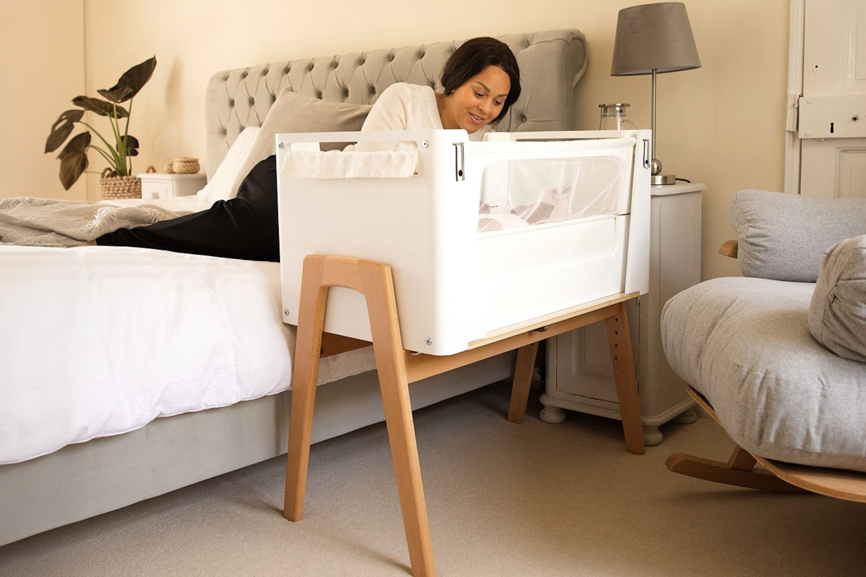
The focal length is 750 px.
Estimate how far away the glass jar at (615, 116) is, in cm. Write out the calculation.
Edge pixels: (599, 127), (635, 127)
Physical size ≈ 9.0 cm
Size in the image = 635 − 599 = 36 px
Distance from the camera = focal length × physical size / size in the image = 750 × 9.0 / 36 = 187.5 cm
